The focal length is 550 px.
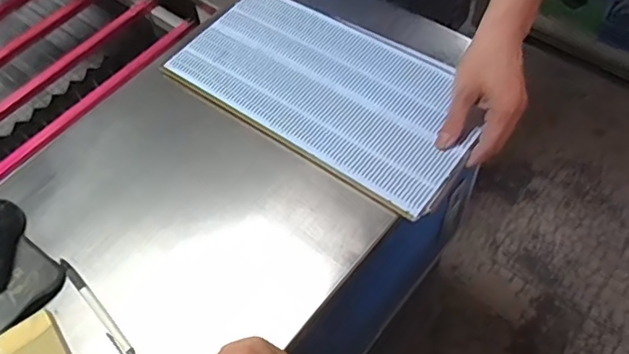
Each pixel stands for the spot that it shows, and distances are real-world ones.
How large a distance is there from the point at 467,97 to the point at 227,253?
0.297 m

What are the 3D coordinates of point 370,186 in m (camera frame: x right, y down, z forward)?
(0.060, 0.011, 0.590)

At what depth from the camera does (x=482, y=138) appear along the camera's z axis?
0.592m

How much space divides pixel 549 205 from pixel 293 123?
1248mm

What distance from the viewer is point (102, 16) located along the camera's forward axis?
1170 millimetres

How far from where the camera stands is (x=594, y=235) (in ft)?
5.222

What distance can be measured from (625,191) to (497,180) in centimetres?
37.7

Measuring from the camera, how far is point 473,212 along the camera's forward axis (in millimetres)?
1566

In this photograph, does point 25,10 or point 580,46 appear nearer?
point 25,10

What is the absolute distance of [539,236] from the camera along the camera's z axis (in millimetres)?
1575

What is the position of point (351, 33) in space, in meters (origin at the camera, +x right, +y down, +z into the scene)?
(0.047, -0.182, 0.710)

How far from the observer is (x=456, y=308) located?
1.542 meters

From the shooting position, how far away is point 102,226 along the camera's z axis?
0.601m

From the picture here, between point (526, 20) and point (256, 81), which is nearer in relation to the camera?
point (526, 20)

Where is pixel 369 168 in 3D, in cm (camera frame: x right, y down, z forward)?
(5.9, -0.9, 60.2)

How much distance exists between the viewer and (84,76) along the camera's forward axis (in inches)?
42.89

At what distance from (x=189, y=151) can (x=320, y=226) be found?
191 mm

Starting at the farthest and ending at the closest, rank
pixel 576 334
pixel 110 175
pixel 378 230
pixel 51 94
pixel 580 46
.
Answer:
pixel 580 46 → pixel 576 334 → pixel 51 94 → pixel 110 175 → pixel 378 230

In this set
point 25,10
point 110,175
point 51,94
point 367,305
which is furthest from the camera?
point 25,10

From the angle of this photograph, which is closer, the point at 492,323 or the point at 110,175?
the point at 110,175

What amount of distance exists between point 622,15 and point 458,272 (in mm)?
1080

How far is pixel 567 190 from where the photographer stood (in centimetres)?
168.8

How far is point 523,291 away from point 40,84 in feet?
4.129
